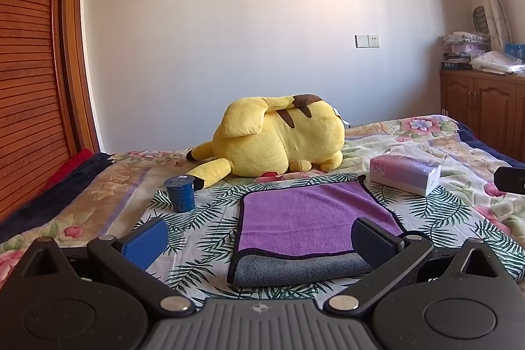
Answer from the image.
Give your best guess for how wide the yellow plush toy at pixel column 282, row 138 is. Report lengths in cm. That'd be about 21.6 cm.
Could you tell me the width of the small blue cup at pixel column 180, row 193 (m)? Just about 0.056 m.
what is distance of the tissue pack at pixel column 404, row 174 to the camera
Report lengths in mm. Depth: 558 mm.
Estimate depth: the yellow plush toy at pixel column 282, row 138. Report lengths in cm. Roughly 78.8 cm from the viewpoint.
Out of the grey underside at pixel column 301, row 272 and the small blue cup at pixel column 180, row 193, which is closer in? It's the grey underside.
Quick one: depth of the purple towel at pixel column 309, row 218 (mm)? That's 509 mm.
